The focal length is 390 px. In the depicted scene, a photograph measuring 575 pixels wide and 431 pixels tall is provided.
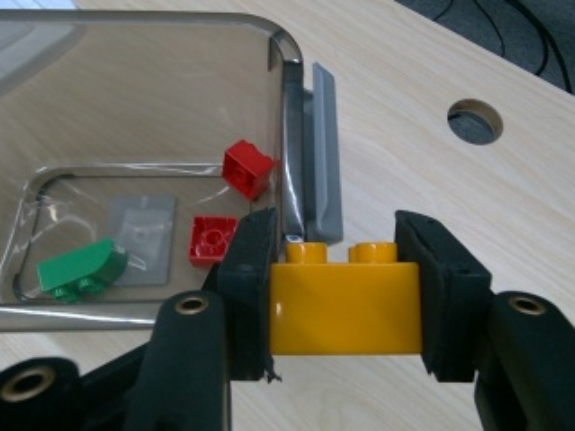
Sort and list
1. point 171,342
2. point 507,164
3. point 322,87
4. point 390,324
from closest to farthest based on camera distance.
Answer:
point 171,342
point 390,324
point 322,87
point 507,164

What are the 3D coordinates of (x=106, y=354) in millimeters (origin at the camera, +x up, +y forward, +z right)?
(-95, 269, -122)

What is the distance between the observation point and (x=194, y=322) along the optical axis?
2.60 inches

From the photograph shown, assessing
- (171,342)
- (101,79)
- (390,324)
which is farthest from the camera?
(101,79)

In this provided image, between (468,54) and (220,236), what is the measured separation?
29.9 centimetres

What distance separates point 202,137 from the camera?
302 millimetres

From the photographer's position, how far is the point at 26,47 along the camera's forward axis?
0.227 m

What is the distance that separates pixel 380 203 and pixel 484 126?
138 mm

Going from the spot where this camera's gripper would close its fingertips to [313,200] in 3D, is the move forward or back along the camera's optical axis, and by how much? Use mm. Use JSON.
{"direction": "forward", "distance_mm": 55}

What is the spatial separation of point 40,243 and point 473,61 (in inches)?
16.12

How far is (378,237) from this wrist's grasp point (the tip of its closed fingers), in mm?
196

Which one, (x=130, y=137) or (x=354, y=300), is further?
(x=130, y=137)

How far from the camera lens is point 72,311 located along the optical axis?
0.497 ft

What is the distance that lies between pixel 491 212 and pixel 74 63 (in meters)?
0.313

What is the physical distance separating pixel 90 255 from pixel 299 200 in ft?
0.540

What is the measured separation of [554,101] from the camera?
35.1cm

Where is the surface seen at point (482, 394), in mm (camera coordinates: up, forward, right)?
(-33, 70, 36)

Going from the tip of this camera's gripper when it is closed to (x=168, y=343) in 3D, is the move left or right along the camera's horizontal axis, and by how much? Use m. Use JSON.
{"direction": "left", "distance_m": 0.032}

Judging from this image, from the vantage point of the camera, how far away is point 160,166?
32.2 cm

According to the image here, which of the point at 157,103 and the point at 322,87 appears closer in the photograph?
the point at 322,87

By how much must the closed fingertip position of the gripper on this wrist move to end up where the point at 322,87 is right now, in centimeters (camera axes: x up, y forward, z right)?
(7.0, 8.1, 0.4)

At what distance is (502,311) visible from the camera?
66 millimetres

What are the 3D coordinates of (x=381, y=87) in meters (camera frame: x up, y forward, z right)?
(0.119, 0.358, 0.087)

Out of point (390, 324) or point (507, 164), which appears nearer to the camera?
point (390, 324)

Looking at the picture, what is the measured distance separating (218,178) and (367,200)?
0.121 metres

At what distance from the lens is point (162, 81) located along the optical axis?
0.821 ft

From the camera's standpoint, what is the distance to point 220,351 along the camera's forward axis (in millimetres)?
59
